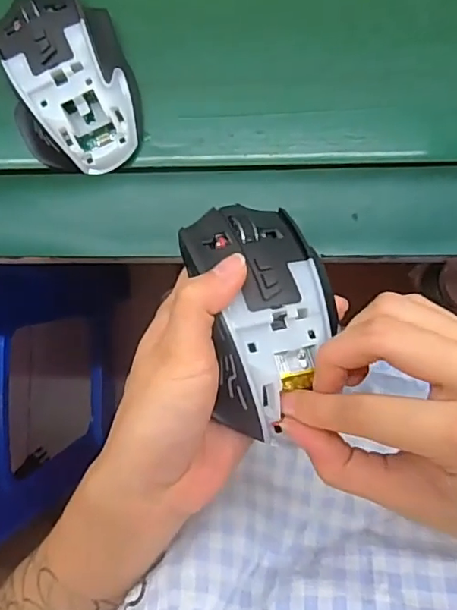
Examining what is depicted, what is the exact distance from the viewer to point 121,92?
28.8 centimetres

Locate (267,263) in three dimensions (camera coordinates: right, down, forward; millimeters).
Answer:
(16, -20, 237)

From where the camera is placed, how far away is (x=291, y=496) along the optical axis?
0.317 m

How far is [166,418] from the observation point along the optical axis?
0.214 metres

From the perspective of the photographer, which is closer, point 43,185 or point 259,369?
point 259,369

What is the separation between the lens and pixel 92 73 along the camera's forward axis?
27.7 centimetres

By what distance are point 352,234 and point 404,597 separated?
17.9 centimetres

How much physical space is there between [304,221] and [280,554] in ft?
0.595

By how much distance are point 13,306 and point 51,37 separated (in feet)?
1.221

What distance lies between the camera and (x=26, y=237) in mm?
308

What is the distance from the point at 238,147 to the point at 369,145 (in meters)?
0.077

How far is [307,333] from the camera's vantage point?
0.775 feet

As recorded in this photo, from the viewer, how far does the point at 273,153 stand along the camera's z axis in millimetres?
310

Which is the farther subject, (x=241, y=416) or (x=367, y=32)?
(x=367, y=32)

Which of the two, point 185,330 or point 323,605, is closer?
point 185,330

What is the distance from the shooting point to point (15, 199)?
0.305 metres

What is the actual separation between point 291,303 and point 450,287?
28.56 inches

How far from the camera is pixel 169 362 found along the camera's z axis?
0.215 m

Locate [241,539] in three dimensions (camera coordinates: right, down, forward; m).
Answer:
(0.005, 0.116, 0.279)

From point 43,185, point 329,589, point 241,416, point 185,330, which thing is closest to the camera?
point 185,330

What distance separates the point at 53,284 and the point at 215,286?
43.9cm

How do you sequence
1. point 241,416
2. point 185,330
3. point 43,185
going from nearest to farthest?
point 185,330
point 241,416
point 43,185

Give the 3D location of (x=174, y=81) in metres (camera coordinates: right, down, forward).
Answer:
(-0.035, -0.143, 0.318)
